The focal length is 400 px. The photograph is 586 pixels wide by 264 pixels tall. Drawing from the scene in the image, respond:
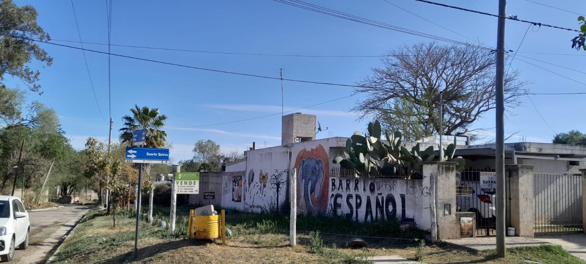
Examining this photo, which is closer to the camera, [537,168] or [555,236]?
[555,236]

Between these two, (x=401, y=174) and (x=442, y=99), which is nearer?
(x=401, y=174)

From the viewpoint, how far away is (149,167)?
27.1 meters

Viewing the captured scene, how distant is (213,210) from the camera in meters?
9.38

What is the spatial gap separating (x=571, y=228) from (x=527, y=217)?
372 cm

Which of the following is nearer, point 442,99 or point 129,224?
point 129,224

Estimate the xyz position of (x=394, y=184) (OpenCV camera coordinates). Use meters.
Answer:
(3.09, 1.58, 12.08)

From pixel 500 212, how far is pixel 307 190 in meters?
8.92

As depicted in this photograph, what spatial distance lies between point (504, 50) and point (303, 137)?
1201cm

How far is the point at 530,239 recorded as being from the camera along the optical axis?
10.2 m

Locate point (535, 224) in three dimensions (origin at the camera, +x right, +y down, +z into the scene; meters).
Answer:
(6.99, 2.67, 11.48)

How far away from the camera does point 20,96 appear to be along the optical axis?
109 feet

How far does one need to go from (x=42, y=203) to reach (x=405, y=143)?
1307 inches

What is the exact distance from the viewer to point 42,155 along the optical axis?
36594 millimetres

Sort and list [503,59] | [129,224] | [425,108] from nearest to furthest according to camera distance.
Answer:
[503,59], [129,224], [425,108]

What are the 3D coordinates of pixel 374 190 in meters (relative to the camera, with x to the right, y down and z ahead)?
(2.61, 1.89, 12.82)

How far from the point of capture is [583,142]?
38594 millimetres

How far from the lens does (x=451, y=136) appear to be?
1917cm

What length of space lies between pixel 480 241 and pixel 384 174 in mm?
3900

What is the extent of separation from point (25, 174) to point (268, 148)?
25.0 meters

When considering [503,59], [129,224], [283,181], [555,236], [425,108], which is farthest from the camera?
[425,108]

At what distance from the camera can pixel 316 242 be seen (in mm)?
9086

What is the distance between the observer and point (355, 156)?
42.9 feet
